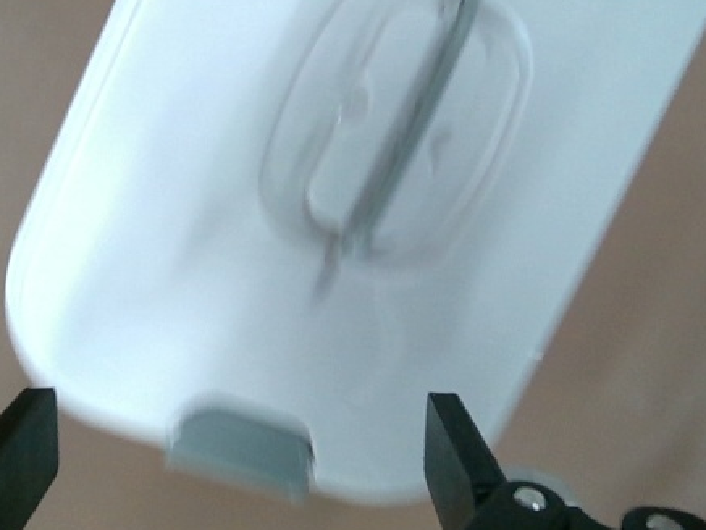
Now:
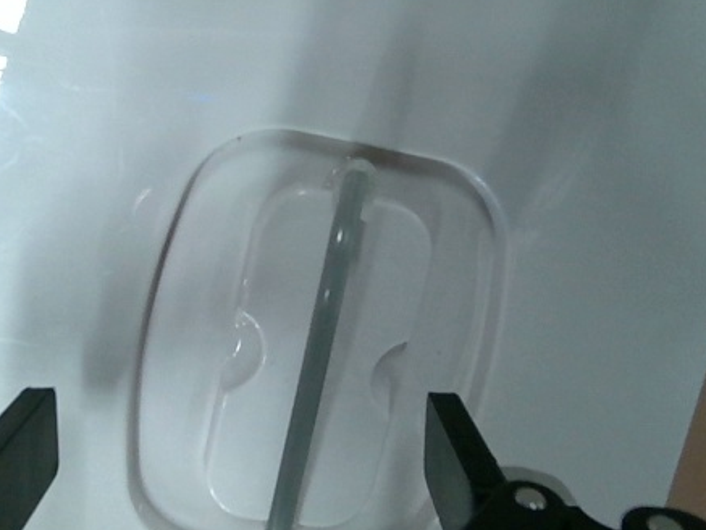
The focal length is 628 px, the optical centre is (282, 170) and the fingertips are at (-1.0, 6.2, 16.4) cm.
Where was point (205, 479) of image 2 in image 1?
[309, 185]
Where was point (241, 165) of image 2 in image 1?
out of view
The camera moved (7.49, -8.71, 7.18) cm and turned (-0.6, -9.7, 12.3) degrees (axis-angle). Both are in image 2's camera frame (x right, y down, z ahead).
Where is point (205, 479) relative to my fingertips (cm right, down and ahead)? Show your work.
Same point in image 1: (309, 185)
Lens distortion: small
With the camera's turn undone = (309, 185) rotated by (0.6, 9.7, -12.3) degrees = (418, 161)
Parallax in y = 161 - 479 = -318 px
Pixels from centre = 161 - 170 = -9 px
Depth = (focal length * move down - pixels from centre * move ahead) / parallax = (628 * (-8.71) - (-9) * 7.18) / (-318) = (-5469.88 - (-64.62)) / (-318) = -5405.26 / (-318) = 17.0 cm
Right of the camera = (x - centre x) * depth / focal length = (205 - 282) * 17.0 / 628 = -2.1 cm
Down from the camera = (y - centre y) * depth / focal length = (479 - 170) * 17.0 / 628 = 8.4 cm
From the fingertips = (right, down, depth) - fingertips = (-2.1, 8.4, 17.0) - (-1.0, 6.2, 16.4) = (-1.1, 2.2, 0.6) cm
Would the fingertips close on that exact spot? no
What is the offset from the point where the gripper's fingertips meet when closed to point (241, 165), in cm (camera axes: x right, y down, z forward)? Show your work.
Same point in image 1: out of view, so can't triangulate
Depth: about 16.4 cm
Right of the camera = (x - centre x) * depth / focal length = (241 - 282) * 16.4 / 628 = -1.1 cm
Down from the camera = (y - centre y) * depth / focal length = (165 - 170) * 16.4 / 628 = -0.1 cm
From the fingertips = (right, down, depth) - fingertips = (-1.1, -0.1, 16.4) - (-1.0, 6.2, 16.4) = (-0.1, -6.3, 0.0) cm
Would the fingertips close on that exact spot? no
